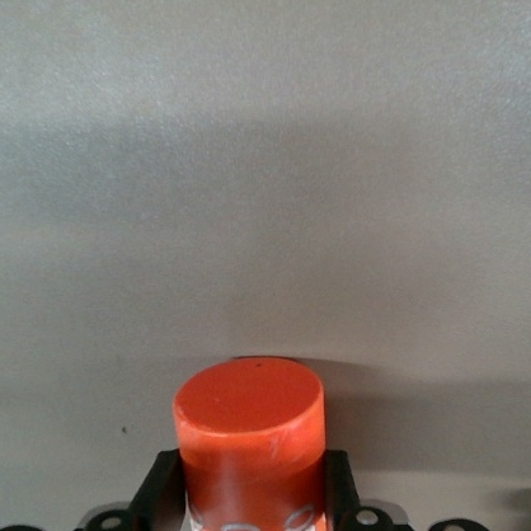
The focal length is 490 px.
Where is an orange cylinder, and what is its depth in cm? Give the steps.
Position in the image: (248, 416)
Endpoints: (186, 475), (321, 472)
Apparent size = √((321 - 186)² + (475 - 472)²) = 135 px
Actual size ≈ 4.0 cm
Distance = focal length × actual size / apparent size = 490 × 4.0 / 135 = 14.5 cm
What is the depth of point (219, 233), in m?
0.158
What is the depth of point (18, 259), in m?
0.177
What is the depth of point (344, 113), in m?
0.139
